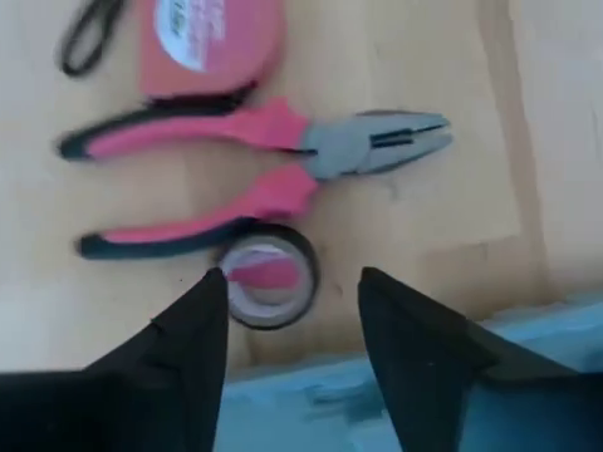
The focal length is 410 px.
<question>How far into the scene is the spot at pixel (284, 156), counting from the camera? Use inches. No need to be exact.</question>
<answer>roughly 7 inches</answer>
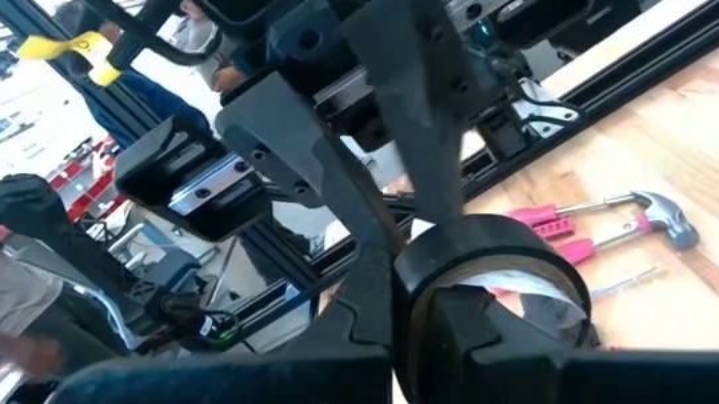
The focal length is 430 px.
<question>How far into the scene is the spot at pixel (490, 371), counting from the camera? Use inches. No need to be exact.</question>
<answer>roughly 2 inches</answer>
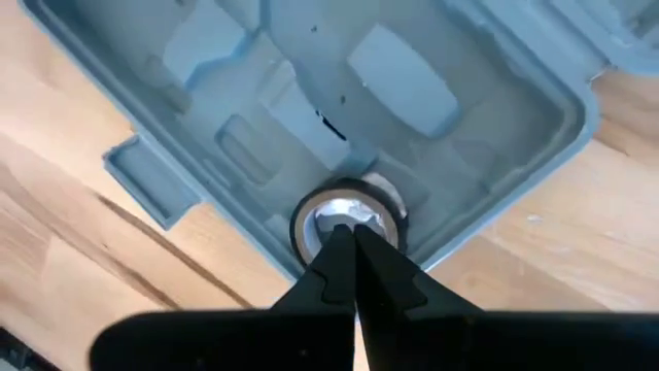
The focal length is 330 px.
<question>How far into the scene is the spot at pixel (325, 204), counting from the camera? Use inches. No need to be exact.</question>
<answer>roughly 5 inches</answer>
